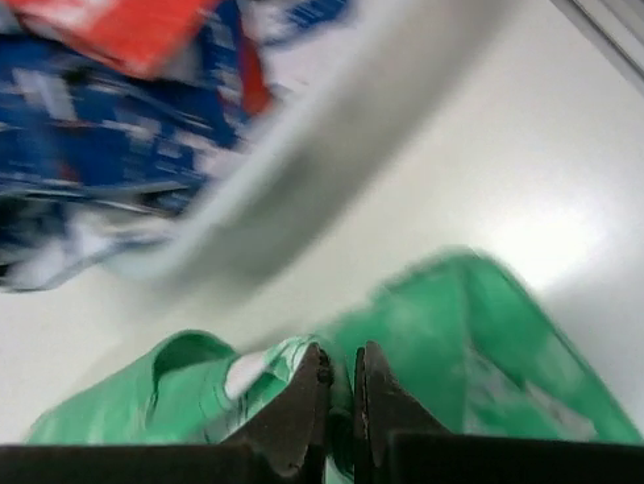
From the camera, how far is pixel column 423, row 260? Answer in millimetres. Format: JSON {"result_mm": 297}
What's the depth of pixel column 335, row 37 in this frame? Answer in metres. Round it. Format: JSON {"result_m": 0.32}
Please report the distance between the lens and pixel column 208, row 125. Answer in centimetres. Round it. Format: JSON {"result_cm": 32}
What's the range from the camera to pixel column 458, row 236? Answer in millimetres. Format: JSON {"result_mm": 290}
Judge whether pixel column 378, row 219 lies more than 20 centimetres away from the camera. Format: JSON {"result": true}
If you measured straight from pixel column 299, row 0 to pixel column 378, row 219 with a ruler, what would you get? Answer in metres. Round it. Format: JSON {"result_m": 0.15}
